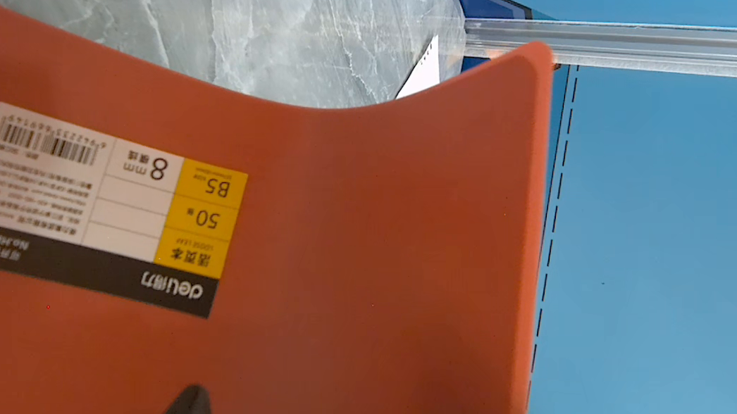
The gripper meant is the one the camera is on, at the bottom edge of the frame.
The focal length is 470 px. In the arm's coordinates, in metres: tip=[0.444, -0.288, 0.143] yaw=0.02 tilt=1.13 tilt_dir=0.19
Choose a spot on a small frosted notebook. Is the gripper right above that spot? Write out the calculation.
Small frosted notebook: at (104, 233)
Going straight down, the gripper lands at: (112, 315)
Gap right in the image ~ 0.007 m
Gap up in the image ~ 0.017 m
Image right, in the arm's axes = (cos(yaw), sin(yaw)) = (cos(0.02), sin(0.02)) = (1.000, 0.020)
Image up, in the arm's axes = (-sin(yaw), cos(yaw)) = (-0.020, 1.000)
Move = gap right * image right + gap up * image up = 0.007 * (1.000, 0.020) + 0.017 * (-0.020, 1.000) = (0.007, 0.017) m
Goal = tip + move = (0.444, -0.288) + (0.007, 0.017) = (0.451, -0.271) m
Distance to move = sqrt(0.007**2 + 0.017**2) = 0.018 m
Lined up (within 0.02 m)? 0.018 < 0.02, so yes
